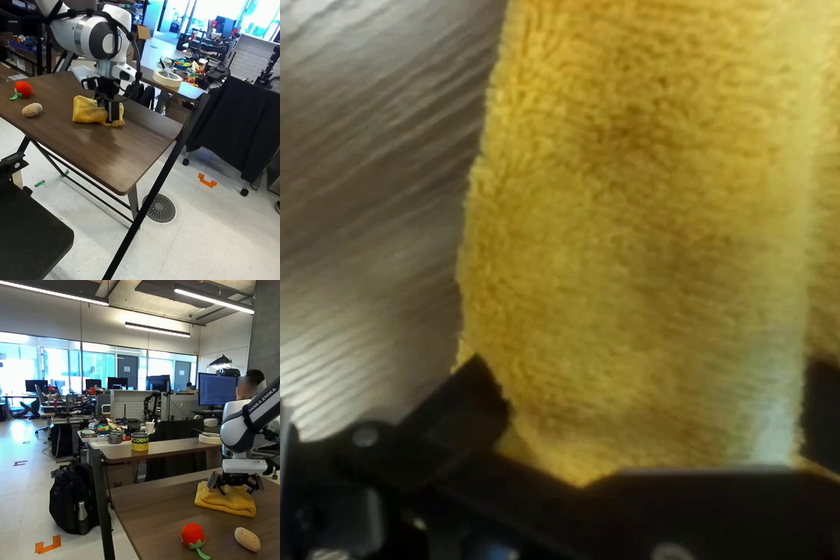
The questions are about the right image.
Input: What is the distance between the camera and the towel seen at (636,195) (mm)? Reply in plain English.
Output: Measured from the camera, the towel seen at (636,195) is 123 mm away.
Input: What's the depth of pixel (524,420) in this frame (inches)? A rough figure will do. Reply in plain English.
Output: Pixel (524,420) lies at roughly 5 in from the camera.
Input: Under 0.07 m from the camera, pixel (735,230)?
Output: No
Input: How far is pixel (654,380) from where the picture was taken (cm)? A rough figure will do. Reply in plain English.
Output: From the viewpoint of this photo, pixel (654,380) is 13 cm away.
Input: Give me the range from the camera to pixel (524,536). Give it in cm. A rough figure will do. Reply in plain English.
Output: The range from the camera to pixel (524,536) is 8 cm.
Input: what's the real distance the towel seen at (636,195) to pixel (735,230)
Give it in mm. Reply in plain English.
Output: The segment joining the towel seen at (636,195) and pixel (735,230) has a length of 22 mm.
